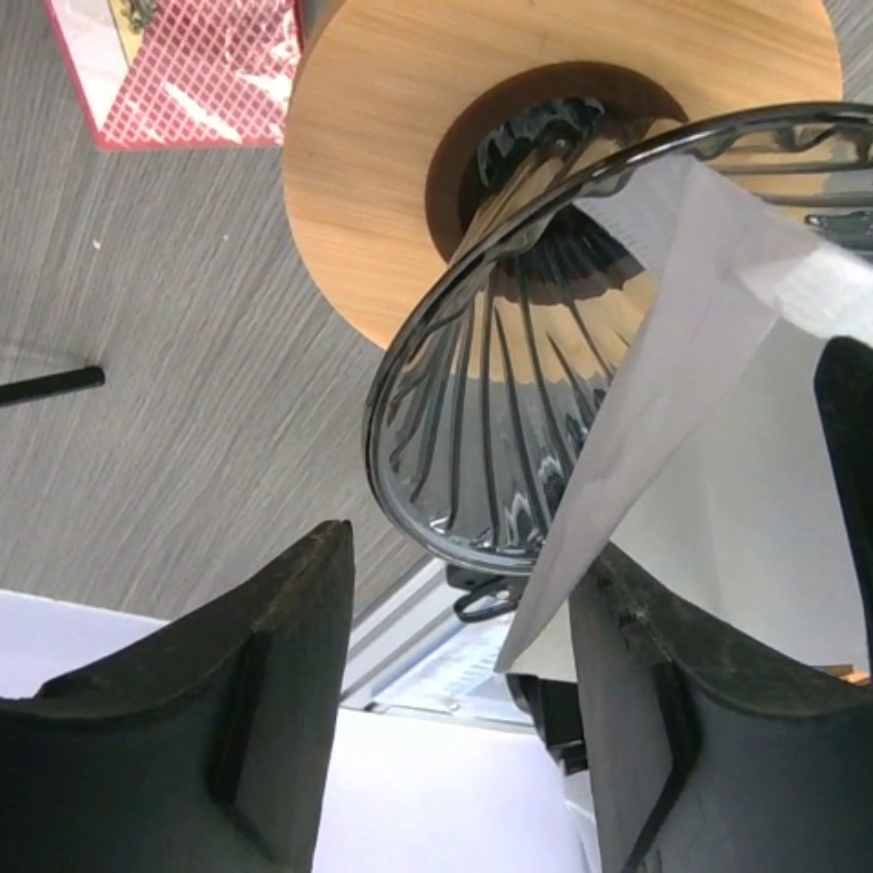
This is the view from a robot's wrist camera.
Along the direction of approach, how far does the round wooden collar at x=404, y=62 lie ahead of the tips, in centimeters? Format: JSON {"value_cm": 6.6}
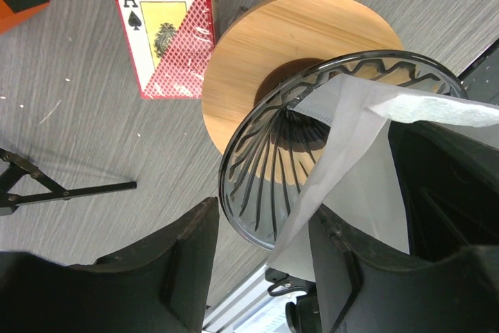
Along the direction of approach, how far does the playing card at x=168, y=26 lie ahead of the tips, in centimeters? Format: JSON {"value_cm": 13.2}
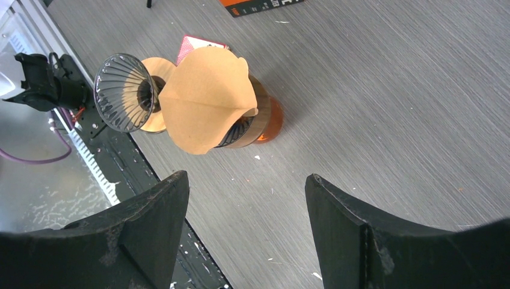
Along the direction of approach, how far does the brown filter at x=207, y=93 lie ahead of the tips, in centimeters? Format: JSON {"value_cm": 12.1}
